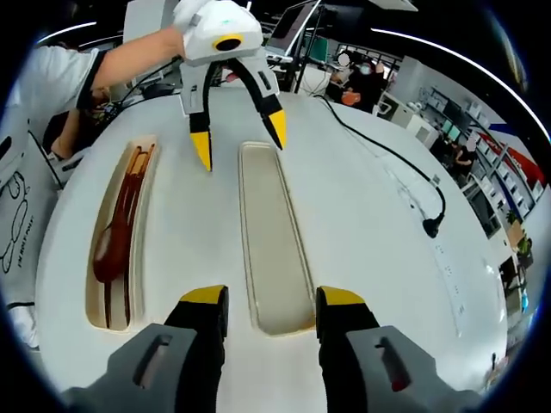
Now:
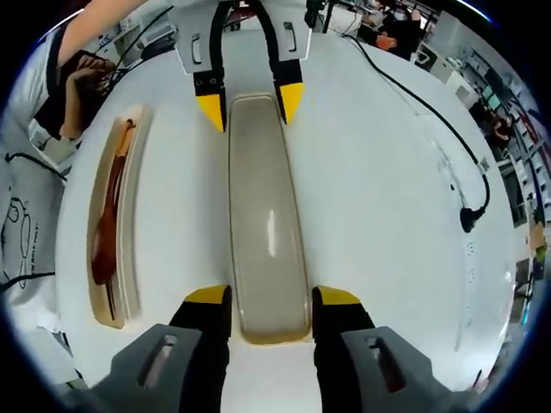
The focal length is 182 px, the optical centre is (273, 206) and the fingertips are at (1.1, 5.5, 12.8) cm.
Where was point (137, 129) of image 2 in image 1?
[152, 154]
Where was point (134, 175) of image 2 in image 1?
[147, 191]
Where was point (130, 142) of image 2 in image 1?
[145, 164]
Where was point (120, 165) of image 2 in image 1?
[133, 182]
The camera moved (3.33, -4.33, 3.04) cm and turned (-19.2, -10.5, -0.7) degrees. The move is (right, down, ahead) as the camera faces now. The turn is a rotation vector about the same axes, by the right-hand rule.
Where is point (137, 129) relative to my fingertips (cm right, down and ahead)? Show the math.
In image 1: (152, 154)
Lens distortion: too large to triangulate
Estimated depth ≈ 14.4 cm
Right of the camera ≈ -14.8 cm
Down from the camera ≈ -8.4 cm
From the fingertips = (right, down, depth) - fingertips = (-14.8, -8.4, 14.4) - (1.1, 5.5, 12.8) = (-15.9, -13.9, 1.6) cm
Between the fingers? no
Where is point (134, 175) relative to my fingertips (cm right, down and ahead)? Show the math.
In image 1: (147, 191)
Lens distortion: too large to triangulate
Estimated depth ≈ 14.2 cm
Right of the camera ≈ -13.9 cm
Down from the camera ≈ -3.1 cm
From the fingertips = (right, down, depth) - fingertips = (-13.9, -3.1, 14.2) - (1.1, 5.5, 12.8) = (-15.0, -8.6, 1.4) cm
Between the fingers? no
